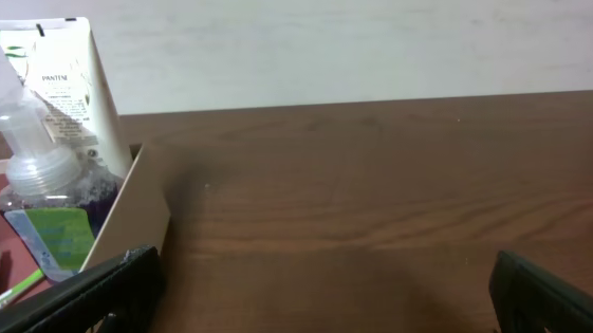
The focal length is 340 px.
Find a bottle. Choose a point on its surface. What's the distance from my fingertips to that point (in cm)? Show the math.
Where the fingertips would meet: pixel (320, 276), depth: about 9.5 cm
Bottle: pixel (57, 198), depth: about 24.1 cm
Forward = object depth - fingertip depth = 24.1 - 9.5 = 14.6 cm
Right of the fingertips: about -18.7 cm
Down from the fingertips: about -0.1 cm
Straight-line distance = sqrt(forward^2 + right^2 + down^2) = sqrt(14.6^2 + (-18.7)^2 + (-0.1)^2) = 23.7 cm
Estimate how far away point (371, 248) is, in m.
0.32
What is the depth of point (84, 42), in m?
0.24
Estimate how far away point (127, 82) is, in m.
0.59
